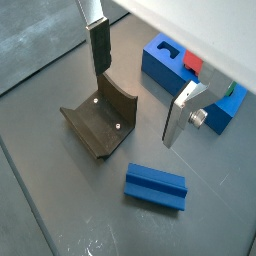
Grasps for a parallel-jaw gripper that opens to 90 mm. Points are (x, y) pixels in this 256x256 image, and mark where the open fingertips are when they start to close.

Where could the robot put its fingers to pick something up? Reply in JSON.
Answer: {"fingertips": [[150, 214], [155, 167]]}

